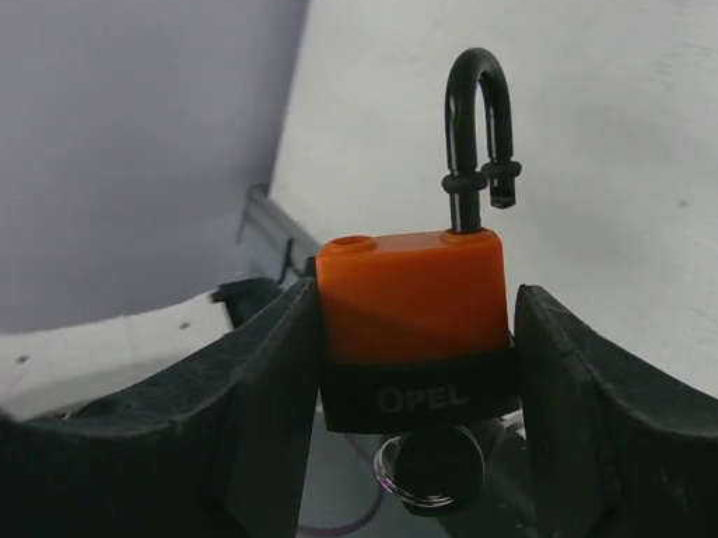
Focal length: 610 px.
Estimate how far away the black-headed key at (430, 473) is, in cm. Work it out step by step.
True size: about 1.8 cm
Edge pixels: (423, 433), (437, 514)
Apparent size = sqrt((437 - 423)^2 + (514 - 433)^2) = 82 px
Distance from the camera = focal length * true size / apparent size = 610 * 1.8 / 82 = 13.4 cm
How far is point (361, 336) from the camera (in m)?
0.132
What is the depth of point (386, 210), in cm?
62.4
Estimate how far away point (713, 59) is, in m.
0.373
